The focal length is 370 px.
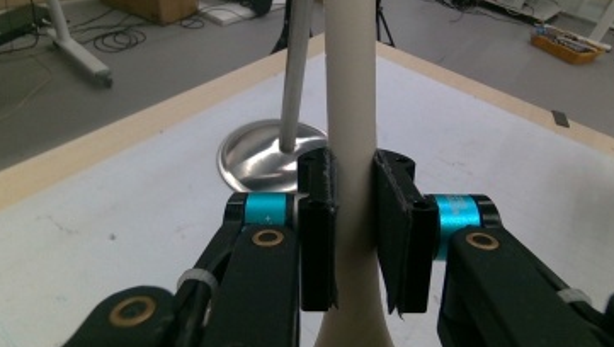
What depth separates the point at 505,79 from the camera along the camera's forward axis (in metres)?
2.150

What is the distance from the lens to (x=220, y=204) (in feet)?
1.190

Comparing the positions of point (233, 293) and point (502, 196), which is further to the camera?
point (502, 196)

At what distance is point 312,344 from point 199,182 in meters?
0.193

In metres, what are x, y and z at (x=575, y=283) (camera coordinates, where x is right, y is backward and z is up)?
(0.254, -0.343, -0.104)

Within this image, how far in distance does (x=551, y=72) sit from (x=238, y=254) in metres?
2.823

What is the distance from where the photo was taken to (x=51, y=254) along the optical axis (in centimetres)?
30.5

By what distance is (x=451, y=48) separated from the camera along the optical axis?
7.806 ft

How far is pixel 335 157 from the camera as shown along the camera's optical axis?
8.8cm

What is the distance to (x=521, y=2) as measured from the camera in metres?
2.973

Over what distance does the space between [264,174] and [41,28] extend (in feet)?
6.720

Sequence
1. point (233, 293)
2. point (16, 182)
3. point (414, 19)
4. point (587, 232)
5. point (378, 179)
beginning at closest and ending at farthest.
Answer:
point (233, 293) < point (378, 179) < point (16, 182) < point (587, 232) < point (414, 19)

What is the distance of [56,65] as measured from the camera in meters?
1.655

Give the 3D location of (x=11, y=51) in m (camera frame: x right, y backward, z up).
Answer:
(-1.342, -1.684, 0.552)

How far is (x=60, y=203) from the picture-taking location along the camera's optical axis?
13.48 inches

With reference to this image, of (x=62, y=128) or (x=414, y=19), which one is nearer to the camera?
(x=62, y=128)

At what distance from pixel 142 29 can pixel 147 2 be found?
16.1cm

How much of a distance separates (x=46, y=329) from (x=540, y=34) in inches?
126.00

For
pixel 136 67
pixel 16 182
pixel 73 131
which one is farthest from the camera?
pixel 136 67

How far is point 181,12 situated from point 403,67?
1.899 m

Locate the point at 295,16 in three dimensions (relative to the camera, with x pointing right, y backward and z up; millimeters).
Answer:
(-10, -304, 131)

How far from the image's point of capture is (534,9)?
3.070 meters

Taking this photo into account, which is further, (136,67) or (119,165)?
(136,67)
